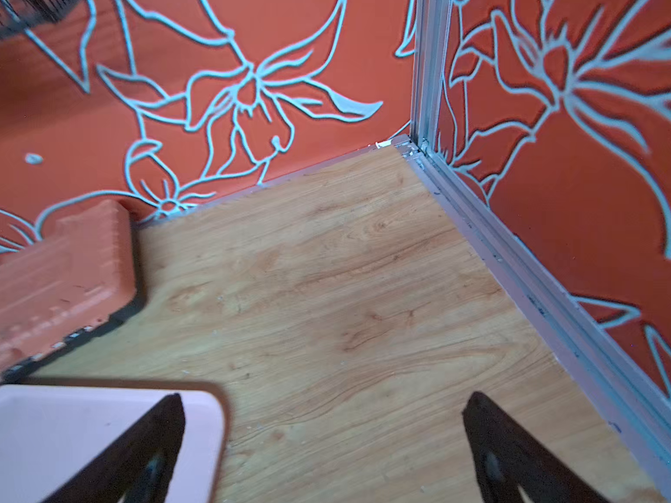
pixel (68, 399) camera distance: 0.311 meters
further back: pixel (557, 315) or pixel (523, 27): pixel (557, 315)
pixel (636, 21) depth (from camera): 0.197 meters
depth at pixel (276, 341): 0.319 meters
pixel (27, 225) depth: 0.460 meters
pixel (520, 402) depth value: 0.260 meters
pixel (523, 27) ↔ pixel (276, 341) distance: 0.378 meters
